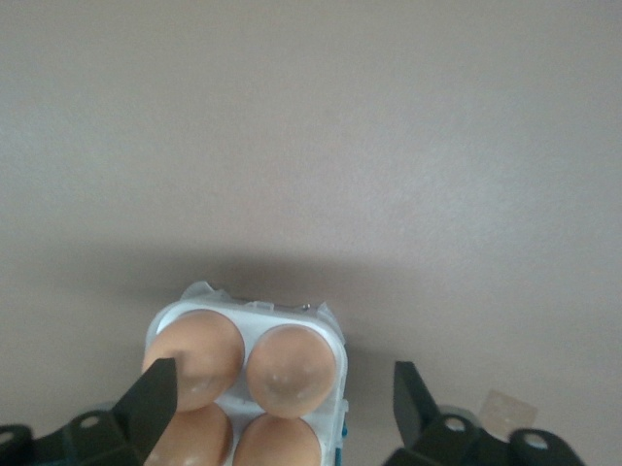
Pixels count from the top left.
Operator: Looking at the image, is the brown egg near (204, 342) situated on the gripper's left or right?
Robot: For the brown egg near (204, 342), it's left.
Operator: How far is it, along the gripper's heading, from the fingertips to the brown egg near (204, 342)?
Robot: 1.2 centimetres along the approach axis.
